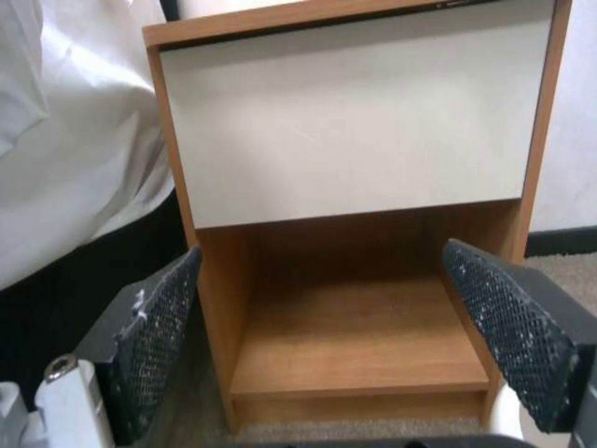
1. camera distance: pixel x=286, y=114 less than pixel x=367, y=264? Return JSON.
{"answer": true}
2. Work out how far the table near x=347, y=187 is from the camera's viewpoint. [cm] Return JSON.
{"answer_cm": 33.9}
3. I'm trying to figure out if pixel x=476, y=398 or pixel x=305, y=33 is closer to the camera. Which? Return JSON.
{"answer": "pixel x=305, y=33"}
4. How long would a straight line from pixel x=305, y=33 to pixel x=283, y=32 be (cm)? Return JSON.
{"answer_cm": 2.0}
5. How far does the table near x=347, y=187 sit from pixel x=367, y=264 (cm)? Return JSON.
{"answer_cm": 34.0}
